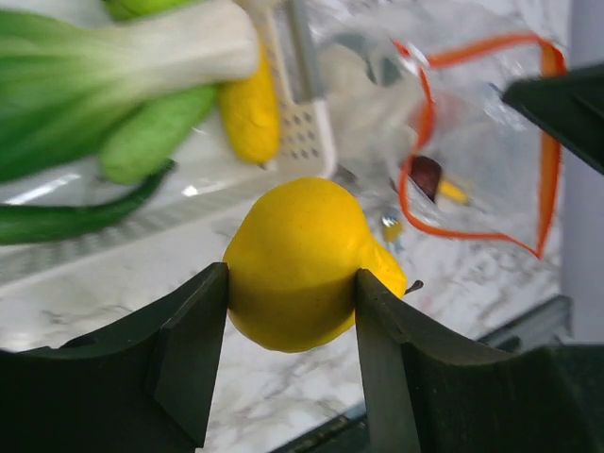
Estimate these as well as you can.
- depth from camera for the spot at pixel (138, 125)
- 26.3 cm
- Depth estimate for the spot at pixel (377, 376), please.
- 9.5 cm
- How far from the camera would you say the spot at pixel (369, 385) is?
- 10.8 cm
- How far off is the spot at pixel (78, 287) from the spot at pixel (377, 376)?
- 28.2 cm
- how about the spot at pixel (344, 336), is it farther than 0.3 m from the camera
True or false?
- True
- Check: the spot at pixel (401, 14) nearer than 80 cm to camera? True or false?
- True
